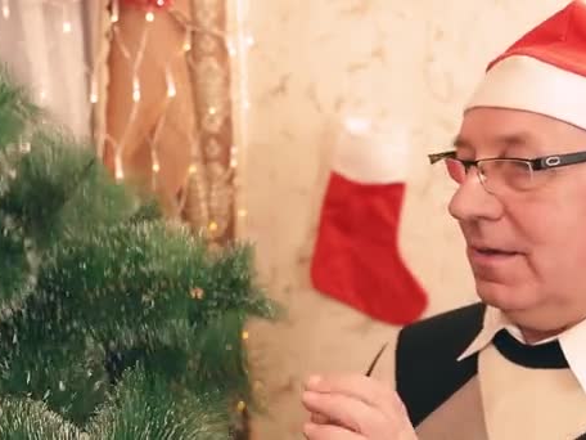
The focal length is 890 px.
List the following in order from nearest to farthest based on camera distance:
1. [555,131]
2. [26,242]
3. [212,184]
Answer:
[26,242] → [555,131] → [212,184]

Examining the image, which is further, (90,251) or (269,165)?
(269,165)

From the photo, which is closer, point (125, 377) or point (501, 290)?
point (125, 377)

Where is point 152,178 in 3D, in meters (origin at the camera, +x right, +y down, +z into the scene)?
(-0.23, -0.07, 1.47)

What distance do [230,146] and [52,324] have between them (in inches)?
31.0

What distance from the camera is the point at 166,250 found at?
2.78ft

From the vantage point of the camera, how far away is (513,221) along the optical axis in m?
0.92

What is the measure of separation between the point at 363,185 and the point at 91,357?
92cm

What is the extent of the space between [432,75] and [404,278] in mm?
377

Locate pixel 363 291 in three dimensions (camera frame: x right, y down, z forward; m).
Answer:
(0.13, 0.13, 1.68)

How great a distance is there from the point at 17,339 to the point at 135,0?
768 millimetres

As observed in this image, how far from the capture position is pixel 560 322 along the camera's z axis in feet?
3.09

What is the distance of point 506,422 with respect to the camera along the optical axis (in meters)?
0.97

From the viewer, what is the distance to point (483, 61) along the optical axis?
160 cm

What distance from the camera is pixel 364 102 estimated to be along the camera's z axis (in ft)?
5.49

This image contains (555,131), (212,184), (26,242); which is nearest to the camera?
(26,242)

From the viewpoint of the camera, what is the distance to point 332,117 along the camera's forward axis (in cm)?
169

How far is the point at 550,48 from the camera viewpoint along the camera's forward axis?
3.15 ft

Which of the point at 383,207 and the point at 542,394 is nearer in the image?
the point at 542,394

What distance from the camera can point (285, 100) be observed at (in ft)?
5.60

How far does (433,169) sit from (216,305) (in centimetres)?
86

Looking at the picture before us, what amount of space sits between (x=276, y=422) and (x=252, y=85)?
66 centimetres

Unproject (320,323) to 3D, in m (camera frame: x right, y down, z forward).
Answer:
(0.05, 0.20, 1.72)
